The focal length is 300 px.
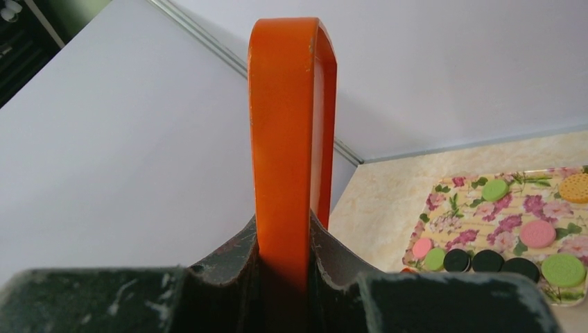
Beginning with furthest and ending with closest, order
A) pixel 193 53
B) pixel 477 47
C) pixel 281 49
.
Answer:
pixel 193 53 > pixel 477 47 > pixel 281 49

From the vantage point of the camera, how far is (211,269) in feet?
0.24

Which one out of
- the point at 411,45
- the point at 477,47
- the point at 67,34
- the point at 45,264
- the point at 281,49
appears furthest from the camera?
the point at 67,34

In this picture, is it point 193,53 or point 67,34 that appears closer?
point 193,53

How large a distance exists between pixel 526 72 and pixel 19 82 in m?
3.02

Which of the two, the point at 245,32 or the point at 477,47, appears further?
the point at 245,32

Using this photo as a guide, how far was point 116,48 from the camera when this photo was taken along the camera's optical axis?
33.71 inches

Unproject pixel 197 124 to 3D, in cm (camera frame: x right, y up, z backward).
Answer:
(-29.7, 13.5, -92.0)

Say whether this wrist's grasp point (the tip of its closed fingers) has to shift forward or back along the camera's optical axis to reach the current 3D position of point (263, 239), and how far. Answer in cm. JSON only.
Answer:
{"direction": "back", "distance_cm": 5.5}

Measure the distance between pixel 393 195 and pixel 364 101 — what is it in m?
0.26

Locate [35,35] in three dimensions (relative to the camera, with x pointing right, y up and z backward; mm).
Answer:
(-1944, 992, -2220)

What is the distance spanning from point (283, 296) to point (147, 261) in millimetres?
886

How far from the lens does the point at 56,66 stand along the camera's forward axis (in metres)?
0.80

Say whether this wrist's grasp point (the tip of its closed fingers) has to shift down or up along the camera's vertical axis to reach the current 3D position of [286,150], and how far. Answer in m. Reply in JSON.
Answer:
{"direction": "up", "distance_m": 0.025}

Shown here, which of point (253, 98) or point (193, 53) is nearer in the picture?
point (253, 98)

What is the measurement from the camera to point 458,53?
52.3 centimetres

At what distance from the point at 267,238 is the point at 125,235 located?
0.89 meters

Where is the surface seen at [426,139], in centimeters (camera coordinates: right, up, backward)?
(34.0, 7.6, -77.4)

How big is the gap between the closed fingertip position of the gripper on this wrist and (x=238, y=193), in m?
0.82

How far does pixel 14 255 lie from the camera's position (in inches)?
29.30

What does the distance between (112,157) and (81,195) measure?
12.6cm

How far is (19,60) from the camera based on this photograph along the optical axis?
220.4cm

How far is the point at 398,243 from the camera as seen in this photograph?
67.3 cm

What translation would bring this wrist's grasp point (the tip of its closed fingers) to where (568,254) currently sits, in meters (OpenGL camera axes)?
(0.361, -0.092, -0.237)

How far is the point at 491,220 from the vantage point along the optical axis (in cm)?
51.3

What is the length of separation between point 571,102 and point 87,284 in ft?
2.17

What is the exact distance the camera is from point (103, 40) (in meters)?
0.85
